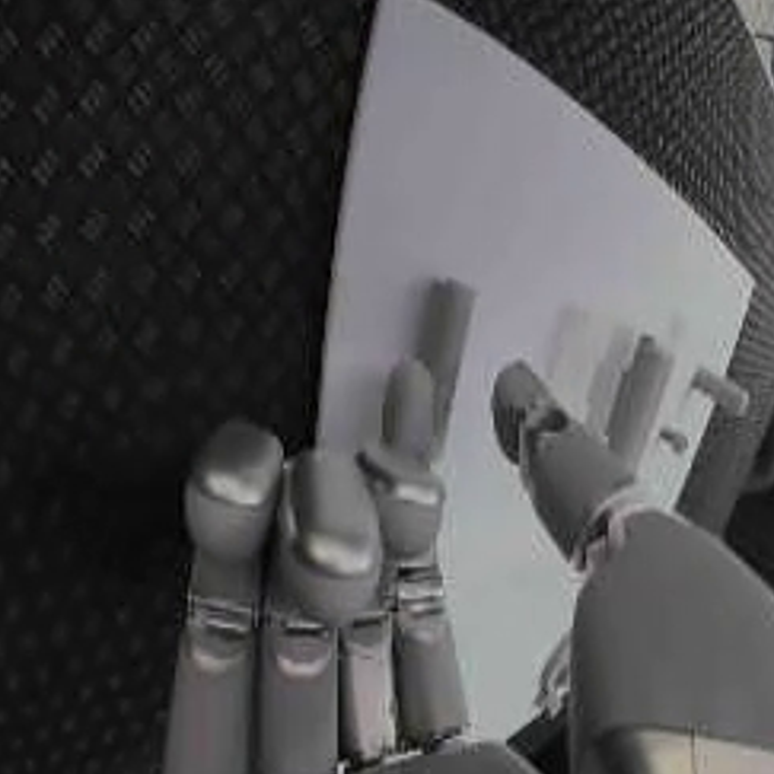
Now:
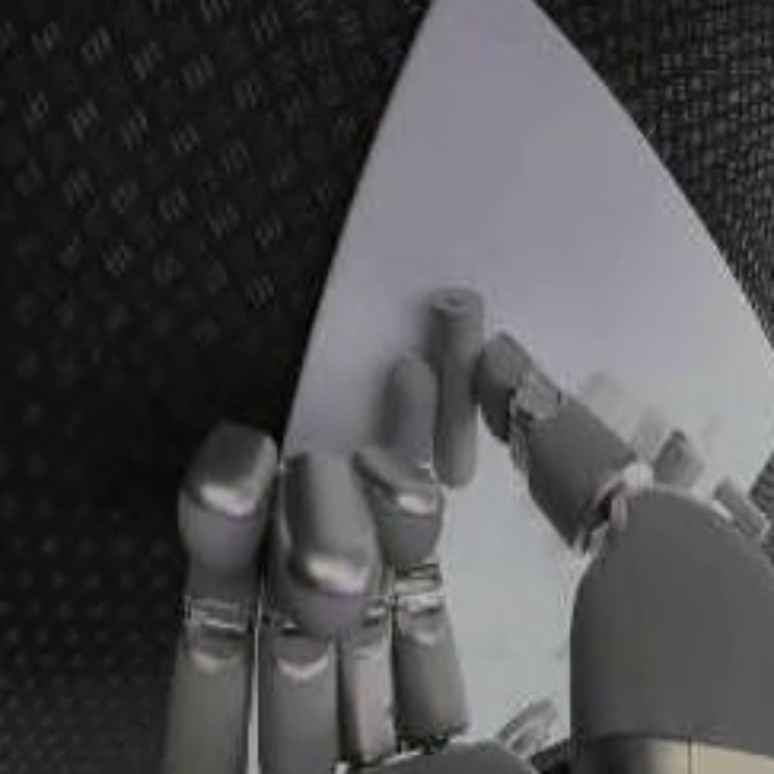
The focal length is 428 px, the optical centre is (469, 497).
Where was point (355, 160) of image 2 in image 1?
[334, 196]
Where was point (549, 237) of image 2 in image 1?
[505, 208]
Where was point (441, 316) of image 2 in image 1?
[431, 305]
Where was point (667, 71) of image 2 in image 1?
[571, 27]
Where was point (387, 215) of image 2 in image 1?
[369, 233]
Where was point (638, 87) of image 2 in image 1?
[549, 50]
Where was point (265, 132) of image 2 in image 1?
[254, 194]
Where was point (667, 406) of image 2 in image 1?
[633, 320]
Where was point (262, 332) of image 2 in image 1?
[282, 367]
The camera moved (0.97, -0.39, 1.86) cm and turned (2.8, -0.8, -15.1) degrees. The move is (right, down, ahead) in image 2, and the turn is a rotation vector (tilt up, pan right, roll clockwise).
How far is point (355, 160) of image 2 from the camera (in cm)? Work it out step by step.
Match in image 1: (334, 196)
Lens distortion: too large to triangulate
Estimated depth ≈ 9.0 cm
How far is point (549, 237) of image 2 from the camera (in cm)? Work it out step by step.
Match in image 1: (505, 208)
Lens distortion: too large to triangulate
Estimated depth ≈ 12.3 cm
